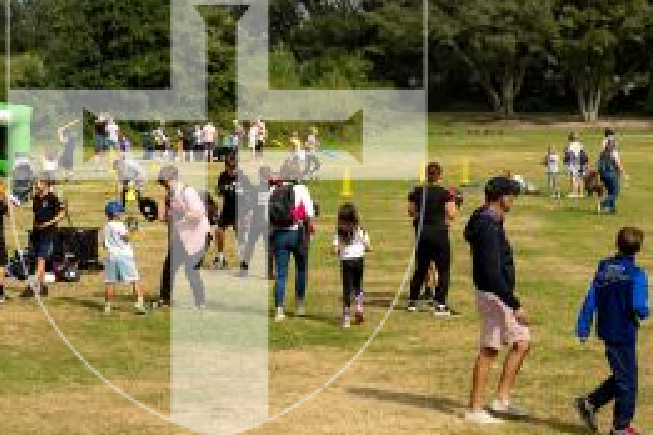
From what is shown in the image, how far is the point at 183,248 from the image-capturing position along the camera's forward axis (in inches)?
687

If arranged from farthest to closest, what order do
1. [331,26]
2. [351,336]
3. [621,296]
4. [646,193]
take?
1. [331,26]
2. [646,193]
3. [351,336]
4. [621,296]

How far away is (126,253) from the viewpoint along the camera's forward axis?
56.3 feet

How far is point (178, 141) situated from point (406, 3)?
962 inches

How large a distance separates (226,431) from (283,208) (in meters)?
5.20

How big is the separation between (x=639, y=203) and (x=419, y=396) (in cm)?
2189

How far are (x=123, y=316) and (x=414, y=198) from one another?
12.9 feet

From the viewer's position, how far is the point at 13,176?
30.3 meters

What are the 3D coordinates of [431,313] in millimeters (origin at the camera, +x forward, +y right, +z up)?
(17837, 1280, -1177)

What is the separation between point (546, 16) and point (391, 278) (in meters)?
61.1

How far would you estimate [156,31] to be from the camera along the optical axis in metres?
59.1

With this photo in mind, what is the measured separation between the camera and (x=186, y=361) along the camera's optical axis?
1446 cm

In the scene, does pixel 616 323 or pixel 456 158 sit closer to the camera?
pixel 616 323

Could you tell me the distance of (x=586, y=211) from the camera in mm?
32098

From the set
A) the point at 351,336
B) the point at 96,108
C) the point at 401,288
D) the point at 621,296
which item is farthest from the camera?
the point at 96,108

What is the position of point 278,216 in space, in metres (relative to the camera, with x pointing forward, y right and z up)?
(16.63, -0.55, 0.02)

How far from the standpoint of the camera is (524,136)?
238 ft

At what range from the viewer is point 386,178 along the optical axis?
1665 inches

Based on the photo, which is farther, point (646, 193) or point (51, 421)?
point (646, 193)

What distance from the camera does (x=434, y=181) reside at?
679 inches

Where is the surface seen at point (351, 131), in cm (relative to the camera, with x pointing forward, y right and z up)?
(5095, 88, 306)

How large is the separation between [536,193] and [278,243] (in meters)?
21.0

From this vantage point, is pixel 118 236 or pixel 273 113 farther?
pixel 273 113
